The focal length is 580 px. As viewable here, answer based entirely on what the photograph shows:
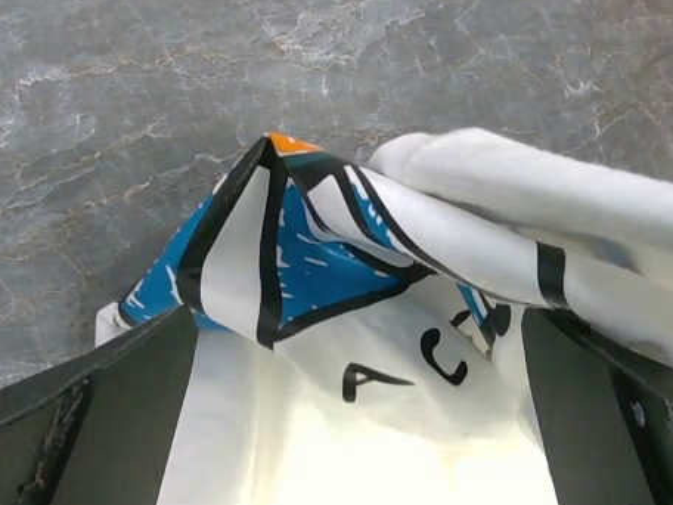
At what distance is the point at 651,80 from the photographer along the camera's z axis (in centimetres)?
40.2

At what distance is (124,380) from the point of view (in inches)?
4.29

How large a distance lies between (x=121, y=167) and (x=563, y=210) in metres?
0.213

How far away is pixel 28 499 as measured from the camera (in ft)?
0.259

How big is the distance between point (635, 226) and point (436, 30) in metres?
0.276

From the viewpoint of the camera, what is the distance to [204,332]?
0.255 metres

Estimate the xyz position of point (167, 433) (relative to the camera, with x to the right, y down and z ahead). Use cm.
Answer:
(-3.8, 4.1, 13.2)

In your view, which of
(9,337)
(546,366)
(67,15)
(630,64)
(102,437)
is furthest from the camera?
(630,64)

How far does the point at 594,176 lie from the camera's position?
0.332 feet

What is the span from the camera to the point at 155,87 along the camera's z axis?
10.84 inches

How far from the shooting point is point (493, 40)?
355 millimetres

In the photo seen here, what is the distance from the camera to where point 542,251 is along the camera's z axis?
0.110 meters

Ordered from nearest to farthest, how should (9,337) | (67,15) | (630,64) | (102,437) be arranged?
1. (102,437)
2. (9,337)
3. (67,15)
4. (630,64)

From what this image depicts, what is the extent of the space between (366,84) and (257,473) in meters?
0.205

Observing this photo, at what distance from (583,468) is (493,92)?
0.924 ft

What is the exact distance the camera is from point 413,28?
0.335 meters

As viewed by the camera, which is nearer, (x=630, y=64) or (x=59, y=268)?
(x=59, y=268)

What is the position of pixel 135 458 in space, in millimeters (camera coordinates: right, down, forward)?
(-39, 40, 113)

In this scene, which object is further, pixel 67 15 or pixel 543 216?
pixel 67 15

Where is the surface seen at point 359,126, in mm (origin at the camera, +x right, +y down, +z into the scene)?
(12, -68, 310)

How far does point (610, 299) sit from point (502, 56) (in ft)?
0.943

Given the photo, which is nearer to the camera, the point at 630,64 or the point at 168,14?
the point at 168,14

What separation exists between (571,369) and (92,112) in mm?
234
